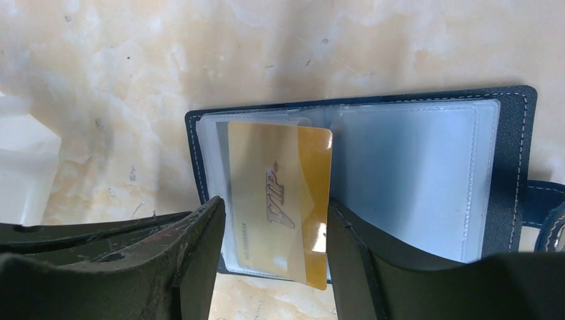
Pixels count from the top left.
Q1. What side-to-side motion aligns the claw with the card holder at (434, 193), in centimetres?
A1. 7.4 to the right

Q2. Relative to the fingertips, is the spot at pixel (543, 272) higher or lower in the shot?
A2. lower

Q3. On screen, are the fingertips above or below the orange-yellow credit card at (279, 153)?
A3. below

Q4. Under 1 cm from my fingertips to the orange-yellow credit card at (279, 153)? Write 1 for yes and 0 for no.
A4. 0

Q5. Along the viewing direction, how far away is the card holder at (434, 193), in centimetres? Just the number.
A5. 13.3

